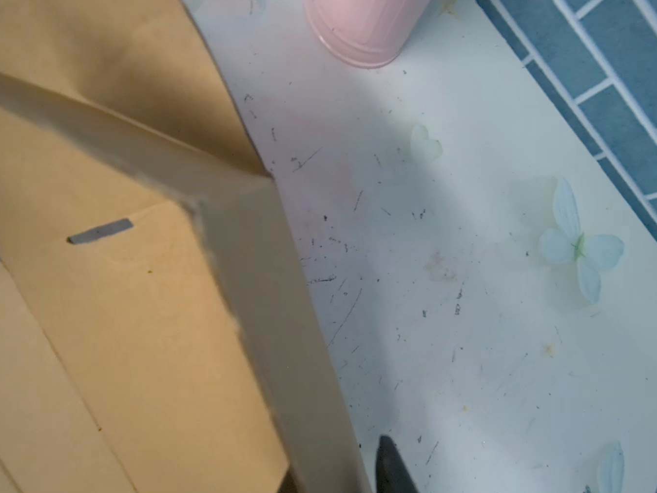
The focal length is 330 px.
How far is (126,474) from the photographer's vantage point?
0.170 meters

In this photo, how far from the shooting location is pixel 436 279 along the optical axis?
0.276 m

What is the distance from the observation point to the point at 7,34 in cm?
9.4

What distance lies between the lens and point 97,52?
3.52 inches

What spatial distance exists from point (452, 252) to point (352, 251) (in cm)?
9.3

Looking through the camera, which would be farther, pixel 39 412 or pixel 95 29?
pixel 39 412

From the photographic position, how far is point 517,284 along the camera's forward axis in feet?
0.979

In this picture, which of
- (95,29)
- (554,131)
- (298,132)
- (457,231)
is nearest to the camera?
(95,29)

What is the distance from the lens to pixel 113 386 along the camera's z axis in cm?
15.0

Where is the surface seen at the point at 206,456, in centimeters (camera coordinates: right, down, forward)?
(-5.2, 8.3, 13.7)

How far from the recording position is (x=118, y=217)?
0.118 m

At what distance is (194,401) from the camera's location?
0.129m

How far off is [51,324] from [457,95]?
33.9 centimetres

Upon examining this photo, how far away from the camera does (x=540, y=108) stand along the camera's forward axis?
0.341 metres

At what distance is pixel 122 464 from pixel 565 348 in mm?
360

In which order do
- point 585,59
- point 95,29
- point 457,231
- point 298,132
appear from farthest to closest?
point 585,59
point 457,231
point 298,132
point 95,29

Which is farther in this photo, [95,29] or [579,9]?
[579,9]

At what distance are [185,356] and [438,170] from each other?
24.9cm

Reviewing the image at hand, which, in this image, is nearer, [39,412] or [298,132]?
[39,412]

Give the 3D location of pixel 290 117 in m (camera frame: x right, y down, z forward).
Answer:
(-0.029, -0.093, 0.263)

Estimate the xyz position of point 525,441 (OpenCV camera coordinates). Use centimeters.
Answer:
(17.3, 16.0, 27.4)

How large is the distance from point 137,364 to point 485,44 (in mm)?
384

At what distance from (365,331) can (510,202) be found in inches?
7.35
